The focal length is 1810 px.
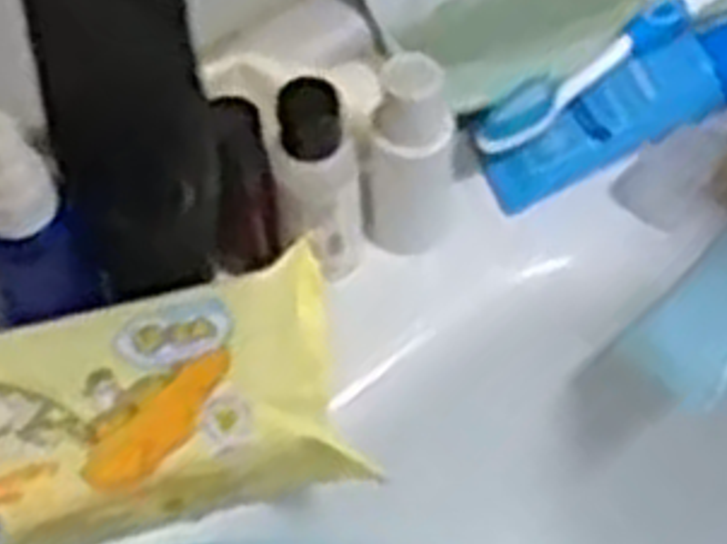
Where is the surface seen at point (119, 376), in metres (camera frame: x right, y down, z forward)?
(-0.071, 0.031, 0.538)

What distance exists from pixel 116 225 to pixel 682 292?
193mm

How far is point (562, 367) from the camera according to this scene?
0.62 metres

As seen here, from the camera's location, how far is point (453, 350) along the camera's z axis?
616mm

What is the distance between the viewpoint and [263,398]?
0.54 m

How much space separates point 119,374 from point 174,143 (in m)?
0.07

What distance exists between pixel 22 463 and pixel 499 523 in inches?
6.81

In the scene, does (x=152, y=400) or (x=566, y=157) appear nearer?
(x=152, y=400)

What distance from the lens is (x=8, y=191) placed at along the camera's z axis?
1.697ft

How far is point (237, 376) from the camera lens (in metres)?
0.54

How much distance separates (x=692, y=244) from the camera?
1.997 feet

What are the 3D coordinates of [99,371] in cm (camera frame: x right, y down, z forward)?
(-7.7, 2.9, 53.9)

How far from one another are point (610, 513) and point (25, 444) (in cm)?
20.5

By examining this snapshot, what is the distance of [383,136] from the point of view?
1.862ft

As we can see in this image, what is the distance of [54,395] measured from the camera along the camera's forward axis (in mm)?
535

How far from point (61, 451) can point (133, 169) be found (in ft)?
0.28

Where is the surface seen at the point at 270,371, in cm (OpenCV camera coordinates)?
(-2.7, 3.0, 54.6)

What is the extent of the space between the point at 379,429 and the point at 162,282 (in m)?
0.10

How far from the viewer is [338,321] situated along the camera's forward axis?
61.0cm
